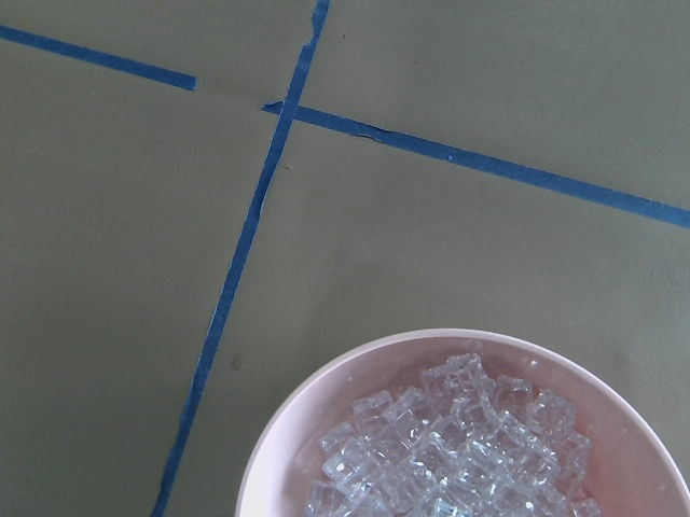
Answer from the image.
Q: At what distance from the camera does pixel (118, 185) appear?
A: 36.0 cm
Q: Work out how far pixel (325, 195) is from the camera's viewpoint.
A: 33.5 cm
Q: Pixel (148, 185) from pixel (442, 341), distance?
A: 24.0 cm
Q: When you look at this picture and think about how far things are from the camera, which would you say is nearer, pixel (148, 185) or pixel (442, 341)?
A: Pixel (442, 341)
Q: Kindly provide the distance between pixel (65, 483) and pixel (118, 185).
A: 21.7 cm
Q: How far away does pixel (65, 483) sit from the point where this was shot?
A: 35.6 cm
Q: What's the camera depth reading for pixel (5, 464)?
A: 36.5 cm
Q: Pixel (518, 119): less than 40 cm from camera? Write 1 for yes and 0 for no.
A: 1
